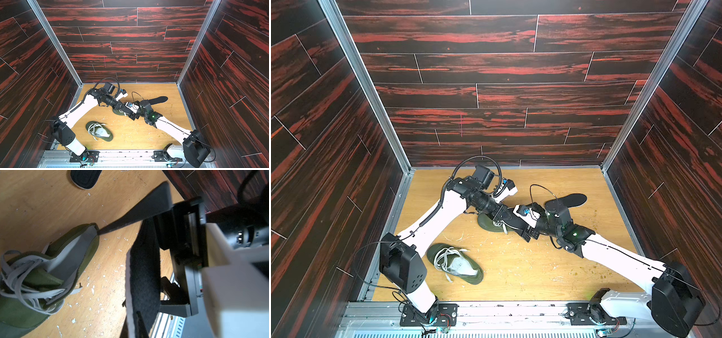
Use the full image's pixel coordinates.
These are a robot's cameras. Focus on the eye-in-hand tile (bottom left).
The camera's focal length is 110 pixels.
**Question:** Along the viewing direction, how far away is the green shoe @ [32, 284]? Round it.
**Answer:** That's 16 cm.

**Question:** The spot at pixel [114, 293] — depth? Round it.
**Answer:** About 31 cm from the camera.

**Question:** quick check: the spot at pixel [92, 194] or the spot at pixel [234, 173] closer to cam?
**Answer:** It looks like the spot at pixel [92, 194] is nearer.

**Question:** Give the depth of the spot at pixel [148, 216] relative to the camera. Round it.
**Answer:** 10 cm or so.

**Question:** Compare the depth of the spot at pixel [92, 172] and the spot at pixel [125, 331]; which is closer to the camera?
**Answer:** That would be the spot at pixel [125, 331].

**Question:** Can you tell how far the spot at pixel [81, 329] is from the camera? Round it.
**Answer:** About 25 cm from the camera.

